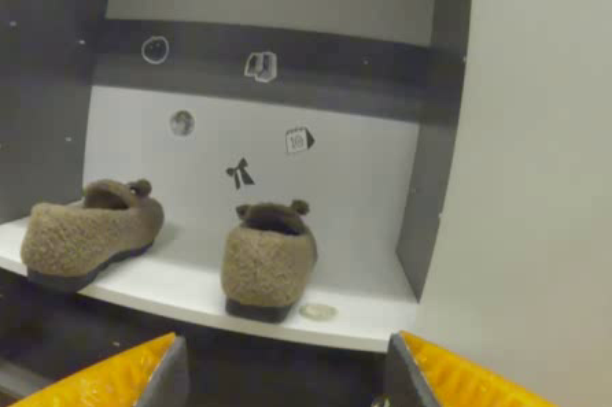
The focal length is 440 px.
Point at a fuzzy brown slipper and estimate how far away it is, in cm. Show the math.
Pixel: (268, 250)
Edge pixels: (225, 251), (313, 266)
Span in pixels = √((313 − 225)² + (266 − 251)²) = 89 px
True span ≈ 7.3 cm
Depth = focal length × true span ÷ span in pixels = 440 × 7.3 ÷ 89 = 36.1 cm
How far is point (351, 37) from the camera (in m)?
0.589
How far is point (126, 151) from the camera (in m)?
0.652
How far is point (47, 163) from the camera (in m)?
0.547
